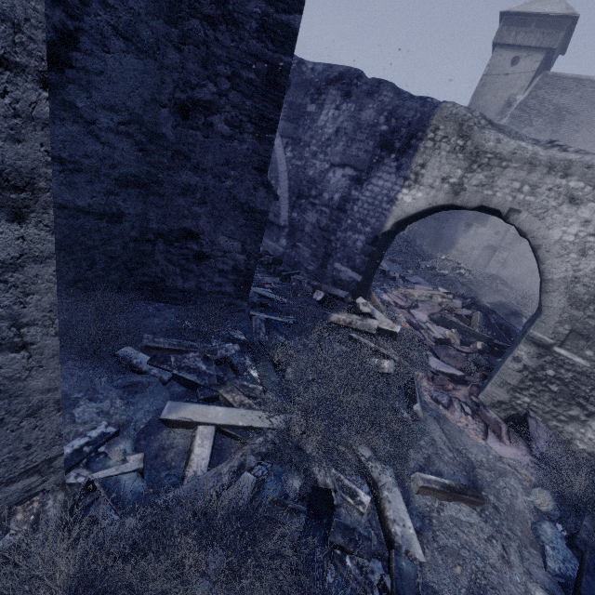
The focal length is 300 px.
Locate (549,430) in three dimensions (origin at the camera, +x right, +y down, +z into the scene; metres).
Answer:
(3.81, 2.02, 4.50)

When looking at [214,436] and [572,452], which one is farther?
[572,452]

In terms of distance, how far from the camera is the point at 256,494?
259 centimetres

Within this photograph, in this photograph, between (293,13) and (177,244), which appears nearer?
(293,13)

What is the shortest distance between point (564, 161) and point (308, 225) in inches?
177

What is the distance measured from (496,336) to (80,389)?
330 inches

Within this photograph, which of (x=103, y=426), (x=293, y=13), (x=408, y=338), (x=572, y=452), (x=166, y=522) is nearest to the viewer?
(x=166, y=522)

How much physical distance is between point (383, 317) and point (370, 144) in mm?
3455

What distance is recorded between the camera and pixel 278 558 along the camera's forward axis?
2012mm

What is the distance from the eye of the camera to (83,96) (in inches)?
123

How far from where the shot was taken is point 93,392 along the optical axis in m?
3.04

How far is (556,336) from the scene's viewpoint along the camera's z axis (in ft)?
14.2

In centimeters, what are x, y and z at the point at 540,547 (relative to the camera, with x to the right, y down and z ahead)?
(255, 262, 312)

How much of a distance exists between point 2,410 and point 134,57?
3670 mm

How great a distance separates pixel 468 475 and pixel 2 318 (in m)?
4.61

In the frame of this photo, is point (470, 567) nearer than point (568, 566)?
Yes

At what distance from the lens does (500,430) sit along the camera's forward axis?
14.3 feet

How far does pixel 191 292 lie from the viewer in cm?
498

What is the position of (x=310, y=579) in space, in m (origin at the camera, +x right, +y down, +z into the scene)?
(0.09, 1.98, 2.09)

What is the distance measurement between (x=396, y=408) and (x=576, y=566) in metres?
2.17

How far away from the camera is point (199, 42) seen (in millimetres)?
3525

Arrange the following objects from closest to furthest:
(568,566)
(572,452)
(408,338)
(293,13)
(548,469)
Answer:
(568,566) → (293,13) → (548,469) → (572,452) → (408,338)

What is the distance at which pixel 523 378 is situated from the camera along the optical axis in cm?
463
